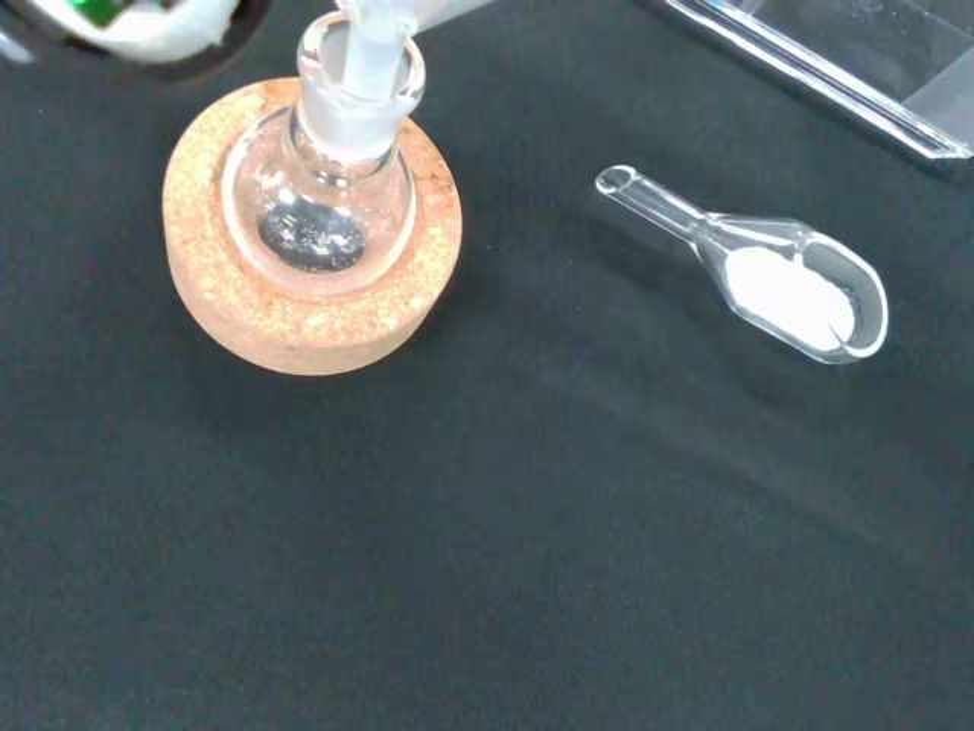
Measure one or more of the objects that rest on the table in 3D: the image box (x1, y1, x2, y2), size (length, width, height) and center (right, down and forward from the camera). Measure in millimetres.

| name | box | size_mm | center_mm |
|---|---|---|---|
| glass weighing scoop | [595, 166, 889, 364] | [106, 31, 23] | [84, -34, 306] |

